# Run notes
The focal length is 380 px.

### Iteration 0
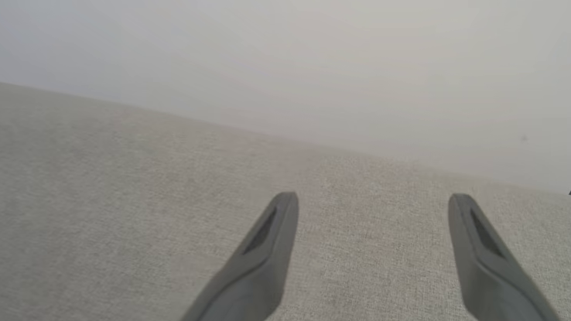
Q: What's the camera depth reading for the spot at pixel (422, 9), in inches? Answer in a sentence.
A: From the lens, the spot at pixel (422, 9) is about 16.7 in away.
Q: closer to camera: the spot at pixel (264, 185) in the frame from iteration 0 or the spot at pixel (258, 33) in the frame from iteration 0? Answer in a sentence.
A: Looking at the spot at pixel (264, 185) in the frame from iteration 0 and the spot at pixel (258, 33) in the frame from iteration 0, what sits nearer the lens is the spot at pixel (264, 185) in the frame from iteration 0.
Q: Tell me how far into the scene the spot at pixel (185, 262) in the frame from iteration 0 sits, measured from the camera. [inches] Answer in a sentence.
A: The distance from the camera to the spot at pixel (185, 262) in the frame from iteration 0 comes out to 10.4 in.

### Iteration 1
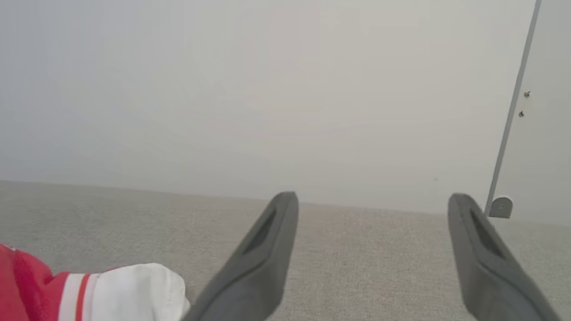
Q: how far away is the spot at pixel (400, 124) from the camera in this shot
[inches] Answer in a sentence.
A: The distance from the camera to the spot at pixel (400, 124) is 24.6 in.

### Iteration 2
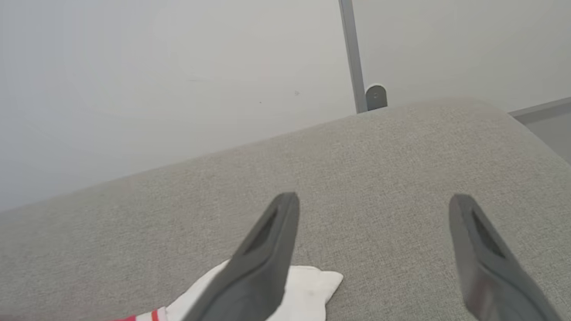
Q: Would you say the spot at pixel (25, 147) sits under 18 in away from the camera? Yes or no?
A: No.
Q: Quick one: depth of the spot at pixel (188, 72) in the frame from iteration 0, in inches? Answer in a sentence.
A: By my estimate, the spot at pixel (188, 72) in the frame from iteration 0 is 23.6 in from the camera.
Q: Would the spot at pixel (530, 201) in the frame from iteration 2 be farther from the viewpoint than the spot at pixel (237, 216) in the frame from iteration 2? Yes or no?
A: No.
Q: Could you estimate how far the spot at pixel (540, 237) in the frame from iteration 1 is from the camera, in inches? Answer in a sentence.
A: Relative to the camera, the spot at pixel (540, 237) in the frame from iteration 1 sits at a depth of 17.2 in.
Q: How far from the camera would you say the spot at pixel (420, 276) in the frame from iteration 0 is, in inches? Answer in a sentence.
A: The spot at pixel (420, 276) in the frame from iteration 0 is at a depth of 9.8 in.
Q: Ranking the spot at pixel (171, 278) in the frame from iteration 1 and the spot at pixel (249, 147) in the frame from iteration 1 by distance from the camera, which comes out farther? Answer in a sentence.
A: Of the spot at pixel (171, 278) in the frame from iteration 1 and the spot at pixel (249, 147) in the frame from iteration 1, the camera is farther from the spot at pixel (249, 147) in the frame from iteration 1.
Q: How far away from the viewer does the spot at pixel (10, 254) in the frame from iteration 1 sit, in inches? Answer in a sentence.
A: In camera coordinates, the spot at pixel (10, 254) in the frame from iteration 1 has a depth of 11.5 in.
